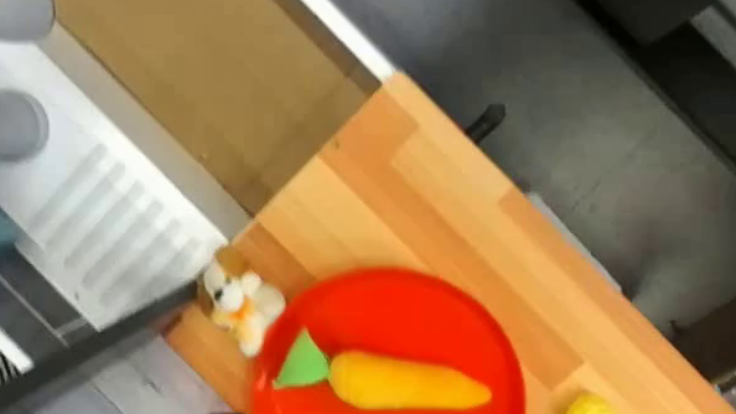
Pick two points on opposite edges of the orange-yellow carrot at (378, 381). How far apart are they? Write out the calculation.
Physical size ≈ 13.3 cm
Endpoints: (286, 358), (480, 406)
Size in the image = sqrt((480 - 286)^2 + (406 - 358)^2) = 200 px
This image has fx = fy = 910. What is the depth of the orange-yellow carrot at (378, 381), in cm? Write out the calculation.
Distance from the camera = focal length * physical size / size in the image = 910 * 13.3 / 200 = 60.5 cm
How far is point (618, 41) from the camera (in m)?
1.12
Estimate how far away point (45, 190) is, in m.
0.65
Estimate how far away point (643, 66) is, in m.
1.10
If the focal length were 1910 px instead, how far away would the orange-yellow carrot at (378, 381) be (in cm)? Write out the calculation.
Distance from the camera = focal length * physical size / size in the image = 1910 * 13.3 / 200 = 127.0 cm
